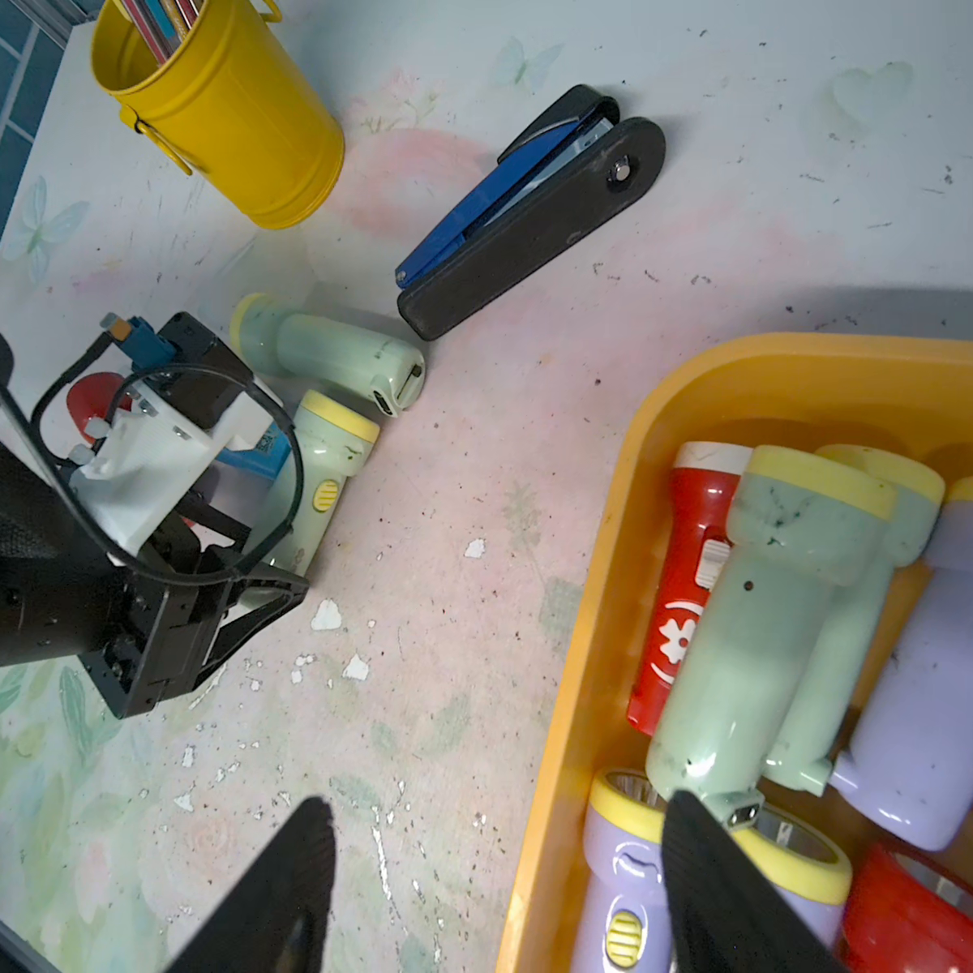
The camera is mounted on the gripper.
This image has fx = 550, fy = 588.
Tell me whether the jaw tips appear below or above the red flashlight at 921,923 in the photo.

above

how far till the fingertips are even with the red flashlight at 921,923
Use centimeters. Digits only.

3.7

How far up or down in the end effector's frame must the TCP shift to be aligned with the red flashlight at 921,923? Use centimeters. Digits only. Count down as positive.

10.1

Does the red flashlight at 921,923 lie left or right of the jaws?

right

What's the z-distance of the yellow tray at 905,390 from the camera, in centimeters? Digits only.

19.7

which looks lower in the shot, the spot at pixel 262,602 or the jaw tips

the jaw tips

